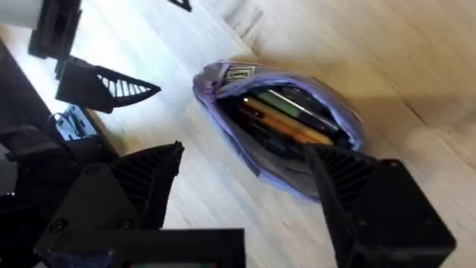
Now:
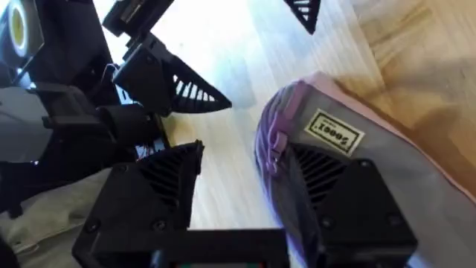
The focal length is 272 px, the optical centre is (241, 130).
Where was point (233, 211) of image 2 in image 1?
[191, 190]
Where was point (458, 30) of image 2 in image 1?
[278, 16]
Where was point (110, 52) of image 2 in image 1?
[50, 109]
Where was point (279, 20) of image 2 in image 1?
[183, 40]
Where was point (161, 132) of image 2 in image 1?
[113, 156]
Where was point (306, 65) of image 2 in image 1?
[209, 61]
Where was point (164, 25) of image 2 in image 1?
hidden
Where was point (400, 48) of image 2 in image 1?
[256, 34]
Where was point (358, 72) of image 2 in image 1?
[239, 55]
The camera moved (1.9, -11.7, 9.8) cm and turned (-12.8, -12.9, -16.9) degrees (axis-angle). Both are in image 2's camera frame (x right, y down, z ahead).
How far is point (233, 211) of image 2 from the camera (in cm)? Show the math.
Match in image 1: (191, 190)
Lens distortion: small
Corrected for the turn = (191, 190) rotated by (12.8, 12.9, 16.9) degrees = (247, 121)
Disparity in y = 121 − 211 = -90 px
Pixels from centre = 121 − 130 = -9 px
Depth = (focal length × move down − pixels from centre × move ahead) / disparity = (272 × (-11.7) − (-9) × 9.8) / (-90) = (-3182.4 − (-88.2)) / (-90) = -3094.2 / (-90) = 34.4 cm
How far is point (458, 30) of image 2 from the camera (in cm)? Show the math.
Match in image 1: (278, 16)
Lens distortion: small
Corrected for the turn = (278, 16) rotated by (12.8, 12.9, 16.9) degrees = (402, -46)
Disparity in y = -46 − 30 = -76 px
Pixels from centre = -46 − 130 = -176 px
Depth = (focal length × move down − pixels from centre × move ahead) / disparity = (272 × (-11.7) − (-176) × 9.8) / (-76) = (-3182.4 − (-1724.8)) / (-76) = -1457.6 / (-76) = 19.2 cm
